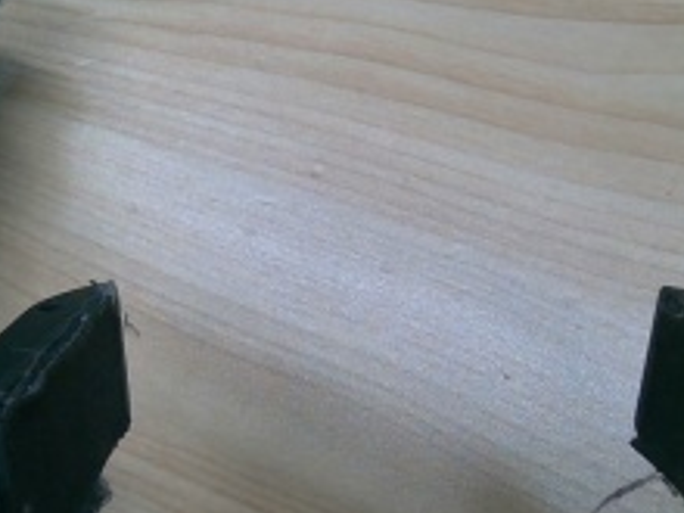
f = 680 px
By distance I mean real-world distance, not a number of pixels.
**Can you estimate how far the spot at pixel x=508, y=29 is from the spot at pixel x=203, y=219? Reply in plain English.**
Just about 8.9cm.

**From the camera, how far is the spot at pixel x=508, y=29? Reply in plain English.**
I'd say 17.1cm.

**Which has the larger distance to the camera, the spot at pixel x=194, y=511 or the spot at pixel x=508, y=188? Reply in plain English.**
The spot at pixel x=508, y=188 is deeper.

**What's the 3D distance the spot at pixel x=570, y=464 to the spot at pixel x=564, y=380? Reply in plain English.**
Roughly 1.6cm.

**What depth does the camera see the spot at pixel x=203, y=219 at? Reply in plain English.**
Maybe 14.5cm.

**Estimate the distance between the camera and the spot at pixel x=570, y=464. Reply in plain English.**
Roughly 12.4cm.

